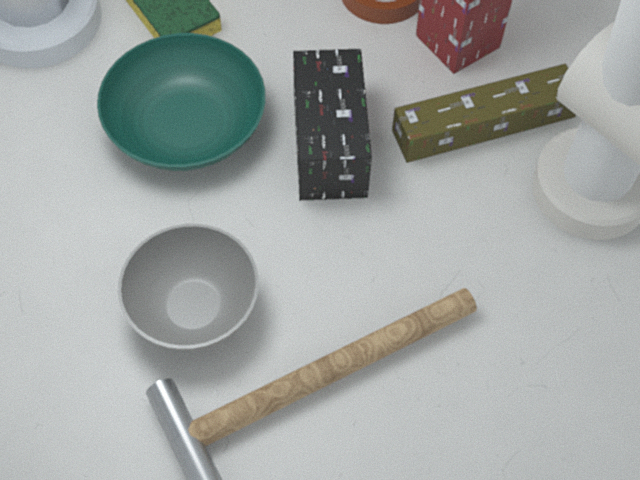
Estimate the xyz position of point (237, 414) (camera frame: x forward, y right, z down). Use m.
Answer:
(0.855, -0.071, 0.150)

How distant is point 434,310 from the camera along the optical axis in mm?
906

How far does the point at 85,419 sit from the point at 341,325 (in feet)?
0.803

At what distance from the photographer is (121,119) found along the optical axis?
3.347 feet

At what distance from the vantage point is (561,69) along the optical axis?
40.50 inches

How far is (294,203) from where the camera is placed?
3.251 ft

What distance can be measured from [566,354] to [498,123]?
24.6 centimetres

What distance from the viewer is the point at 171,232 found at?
0.923 m

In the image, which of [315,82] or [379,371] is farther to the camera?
[315,82]

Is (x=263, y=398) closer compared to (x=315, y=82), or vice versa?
(x=263, y=398)

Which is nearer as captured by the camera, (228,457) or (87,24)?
(228,457)

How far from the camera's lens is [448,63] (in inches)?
42.17

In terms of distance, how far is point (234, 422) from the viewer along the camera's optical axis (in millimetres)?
854

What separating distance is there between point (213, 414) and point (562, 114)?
18.81 inches

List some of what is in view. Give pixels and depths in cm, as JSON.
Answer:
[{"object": "bowl", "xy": [188, 287], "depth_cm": 93.9}, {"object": "box", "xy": [480, 114], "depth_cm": 99.9}]

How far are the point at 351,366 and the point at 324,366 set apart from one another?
0.025 metres

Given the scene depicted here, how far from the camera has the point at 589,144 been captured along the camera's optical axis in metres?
0.901

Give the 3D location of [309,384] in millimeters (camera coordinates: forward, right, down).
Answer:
(872, -9, 127)
